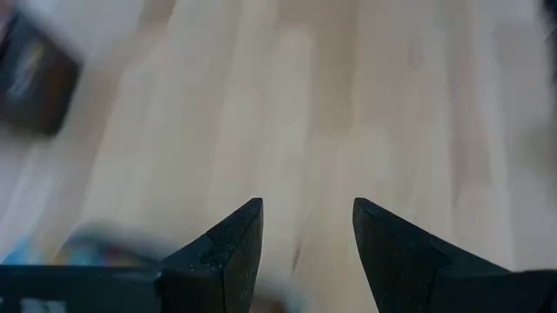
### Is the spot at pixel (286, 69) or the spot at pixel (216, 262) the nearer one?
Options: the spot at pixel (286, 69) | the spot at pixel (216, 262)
the spot at pixel (216, 262)

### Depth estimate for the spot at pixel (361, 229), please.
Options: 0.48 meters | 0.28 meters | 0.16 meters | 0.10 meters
0.10 meters

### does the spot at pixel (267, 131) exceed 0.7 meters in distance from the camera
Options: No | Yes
No

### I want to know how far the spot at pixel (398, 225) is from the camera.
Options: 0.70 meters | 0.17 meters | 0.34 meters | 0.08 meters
0.08 meters

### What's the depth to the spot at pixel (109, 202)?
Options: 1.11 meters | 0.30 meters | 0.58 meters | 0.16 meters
0.30 meters

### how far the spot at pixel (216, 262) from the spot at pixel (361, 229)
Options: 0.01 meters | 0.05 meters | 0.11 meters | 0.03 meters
0.05 meters

